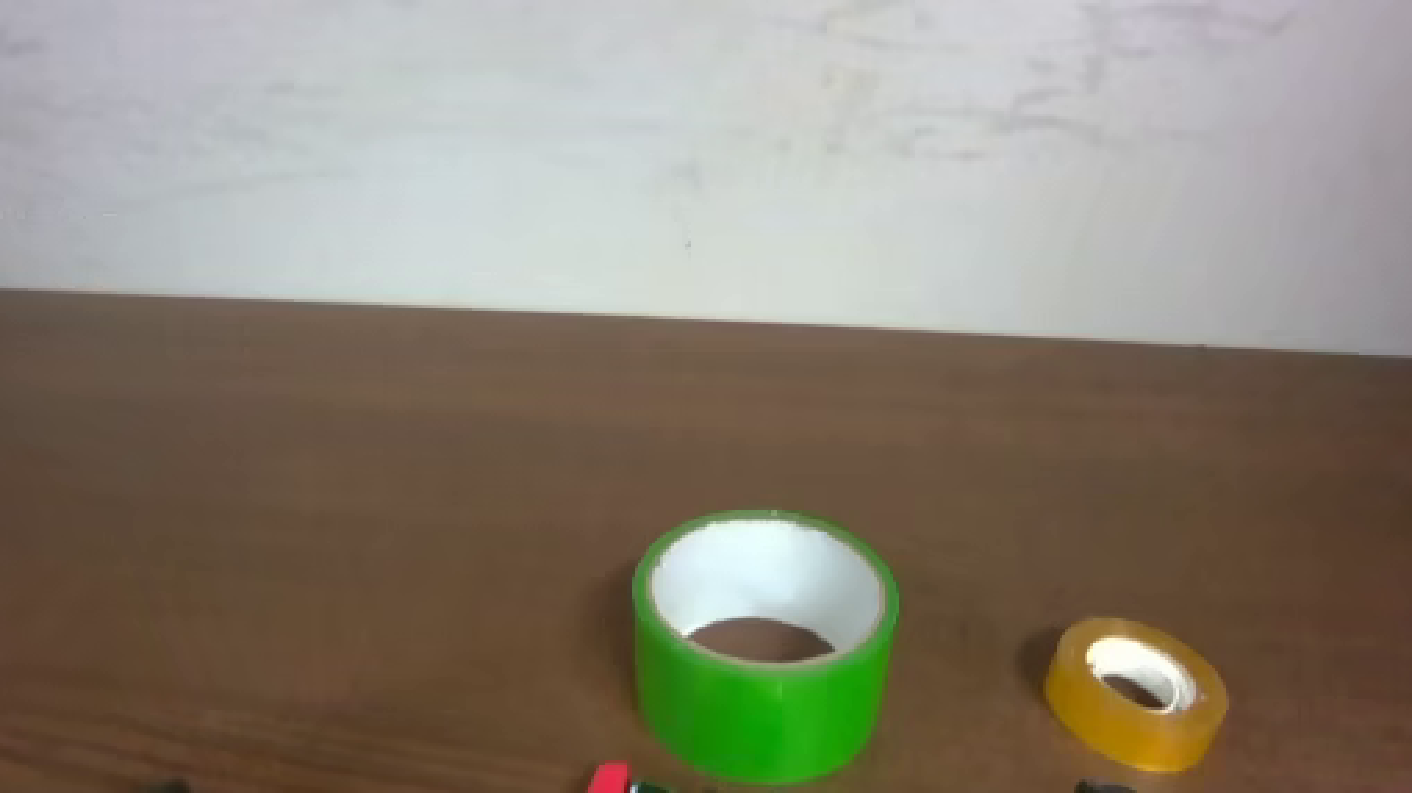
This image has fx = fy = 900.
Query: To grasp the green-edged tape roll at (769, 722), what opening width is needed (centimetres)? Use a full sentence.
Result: The width of the green-edged tape roll at (769, 722) is 8.0 cm.
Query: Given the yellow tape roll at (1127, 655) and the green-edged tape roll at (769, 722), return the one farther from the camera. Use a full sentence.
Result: Ranking the yellow tape roll at (1127, 655) and the green-edged tape roll at (769, 722) by depth, the farther comes out as the yellow tape roll.
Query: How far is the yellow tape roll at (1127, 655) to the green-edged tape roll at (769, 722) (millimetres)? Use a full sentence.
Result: Taking depth into account, the yellow tape roll at (1127, 655) and the green-edged tape roll at (769, 722) are 143 mm apart.
